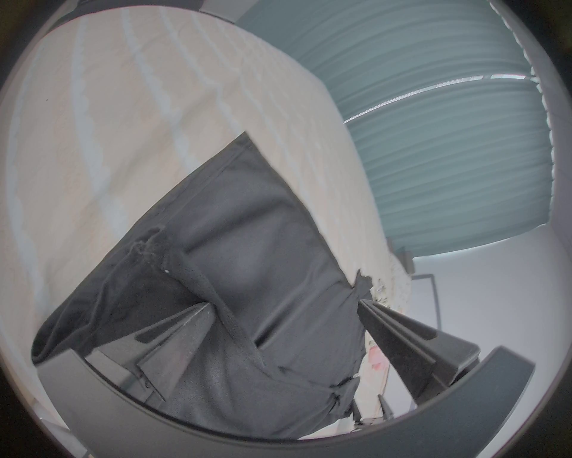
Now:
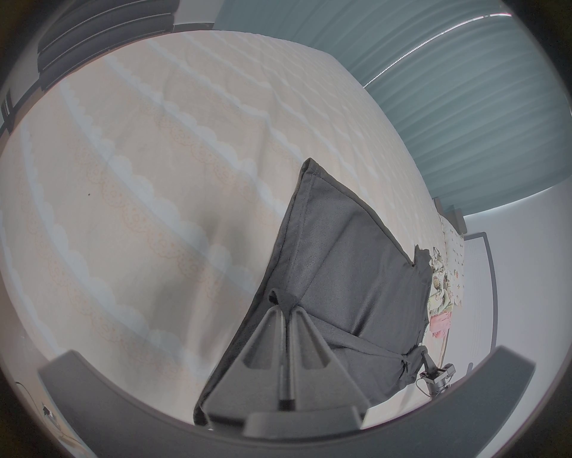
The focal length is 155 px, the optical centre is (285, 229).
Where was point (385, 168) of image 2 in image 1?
[338, 186]
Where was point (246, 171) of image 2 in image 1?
[171, 119]
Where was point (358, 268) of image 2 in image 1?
[274, 262]
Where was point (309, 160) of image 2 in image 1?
[243, 134]
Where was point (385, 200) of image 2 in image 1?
[329, 212]
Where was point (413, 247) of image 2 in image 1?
[354, 270]
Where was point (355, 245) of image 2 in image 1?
[276, 236]
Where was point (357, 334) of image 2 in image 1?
[258, 343]
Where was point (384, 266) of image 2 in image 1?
[313, 273]
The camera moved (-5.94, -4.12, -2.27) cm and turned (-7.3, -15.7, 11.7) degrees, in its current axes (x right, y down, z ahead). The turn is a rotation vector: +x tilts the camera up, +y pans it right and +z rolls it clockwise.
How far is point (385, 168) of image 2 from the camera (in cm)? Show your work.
Same point in image 1: (338, 186)
Lens distortion: too large to triangulate
Depth ≈ 37.5 cm
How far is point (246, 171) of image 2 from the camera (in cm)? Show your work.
Same point in image 1: (171, 119)
Lens distortion: too large to triangulate
Depth ≈ 14.2 cm
